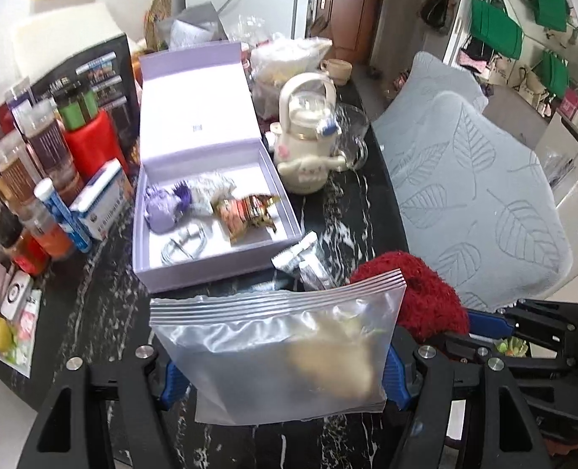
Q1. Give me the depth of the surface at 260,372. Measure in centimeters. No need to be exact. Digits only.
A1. 8

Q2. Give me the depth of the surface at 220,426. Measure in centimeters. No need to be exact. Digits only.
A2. 23

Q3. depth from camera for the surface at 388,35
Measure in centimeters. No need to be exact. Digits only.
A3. 246

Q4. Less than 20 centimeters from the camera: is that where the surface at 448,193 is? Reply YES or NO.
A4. NO.

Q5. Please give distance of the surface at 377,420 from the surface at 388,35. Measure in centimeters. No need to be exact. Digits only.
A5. 380

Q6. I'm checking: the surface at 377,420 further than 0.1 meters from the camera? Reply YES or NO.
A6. YES.

